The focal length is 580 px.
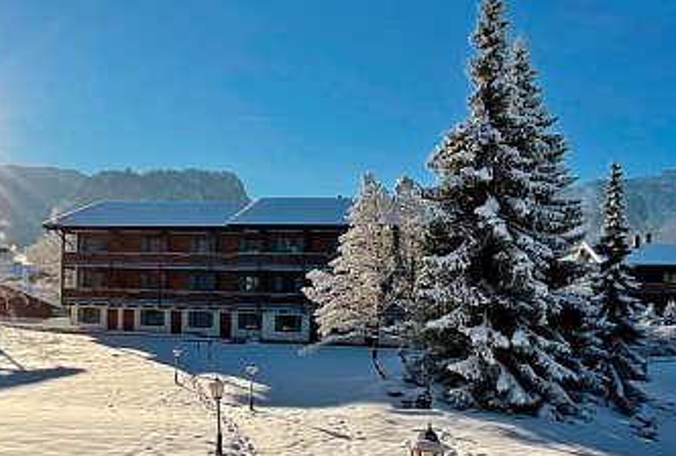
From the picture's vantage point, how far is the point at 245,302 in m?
38.9

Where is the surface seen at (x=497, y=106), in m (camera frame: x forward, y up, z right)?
(19.12, 3.78, 5.06)

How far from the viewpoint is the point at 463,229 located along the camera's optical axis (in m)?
18.6

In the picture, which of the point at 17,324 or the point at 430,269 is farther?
the point at 17,324

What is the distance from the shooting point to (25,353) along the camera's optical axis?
88.9 ft

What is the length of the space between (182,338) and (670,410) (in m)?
27.5

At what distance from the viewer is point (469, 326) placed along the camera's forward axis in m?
17.7

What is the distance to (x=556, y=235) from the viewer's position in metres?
20.8

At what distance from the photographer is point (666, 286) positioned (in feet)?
166

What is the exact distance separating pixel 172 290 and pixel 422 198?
25505mm

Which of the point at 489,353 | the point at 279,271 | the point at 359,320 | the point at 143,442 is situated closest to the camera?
the point at 143,442

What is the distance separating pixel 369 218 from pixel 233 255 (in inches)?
733

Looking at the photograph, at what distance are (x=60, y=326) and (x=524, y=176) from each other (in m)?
36.0

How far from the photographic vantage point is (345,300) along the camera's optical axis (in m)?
22.2

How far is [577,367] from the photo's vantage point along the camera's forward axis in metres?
19.5

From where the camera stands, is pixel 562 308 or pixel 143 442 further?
pixel 562 308

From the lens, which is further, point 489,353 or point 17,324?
point 17,324

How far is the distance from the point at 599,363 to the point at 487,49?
43.1 ft

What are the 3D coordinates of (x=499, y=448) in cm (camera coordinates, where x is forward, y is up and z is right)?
(1261, -486, 351)

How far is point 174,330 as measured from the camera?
40068 millimetres

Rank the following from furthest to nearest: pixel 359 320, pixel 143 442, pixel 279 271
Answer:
1. pixel 279 271
2. pixel 359 320
3. pixel 143 442

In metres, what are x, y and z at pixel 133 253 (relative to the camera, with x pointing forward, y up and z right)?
(40.94, -1.95, -14.65)

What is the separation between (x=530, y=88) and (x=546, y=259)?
598cm
